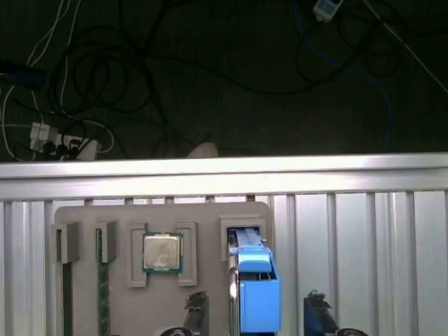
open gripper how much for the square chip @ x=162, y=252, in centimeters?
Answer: Around 3.6cm across.
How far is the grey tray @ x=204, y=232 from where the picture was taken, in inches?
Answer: Roughly 12.5in from the viewpoint.
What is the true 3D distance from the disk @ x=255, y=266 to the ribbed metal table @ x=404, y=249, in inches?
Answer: Around 8.8in.
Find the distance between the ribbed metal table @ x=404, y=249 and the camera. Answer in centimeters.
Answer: About 33.0cm from the camera.
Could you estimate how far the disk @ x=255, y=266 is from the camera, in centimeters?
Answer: The depth is 17.2cm.
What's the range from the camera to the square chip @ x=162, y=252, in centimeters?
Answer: The camera is 30.7cm from the square chip @ x=162, y=252.
